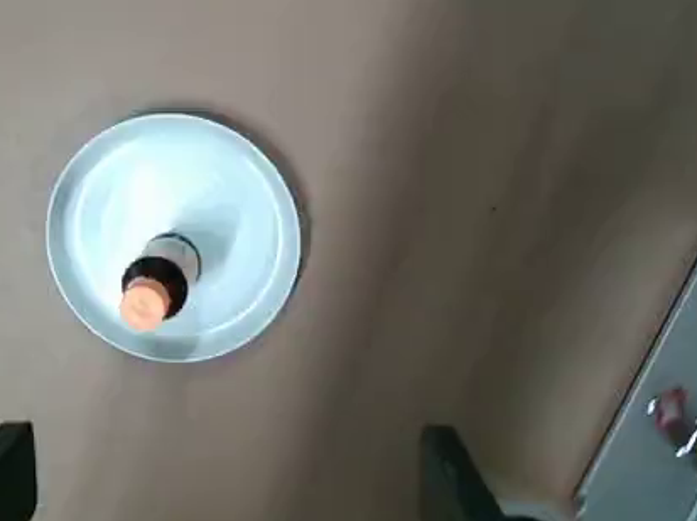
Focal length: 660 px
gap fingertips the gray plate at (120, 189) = 0.347 m
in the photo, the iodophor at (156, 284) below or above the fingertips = above
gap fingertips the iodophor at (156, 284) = 0.254 m
